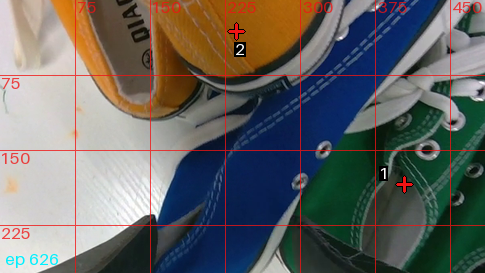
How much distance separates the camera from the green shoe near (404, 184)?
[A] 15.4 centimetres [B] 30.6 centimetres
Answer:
A
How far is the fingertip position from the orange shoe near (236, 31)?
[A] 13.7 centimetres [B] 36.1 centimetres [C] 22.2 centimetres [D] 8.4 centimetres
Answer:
D
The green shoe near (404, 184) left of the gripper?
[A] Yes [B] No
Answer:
B
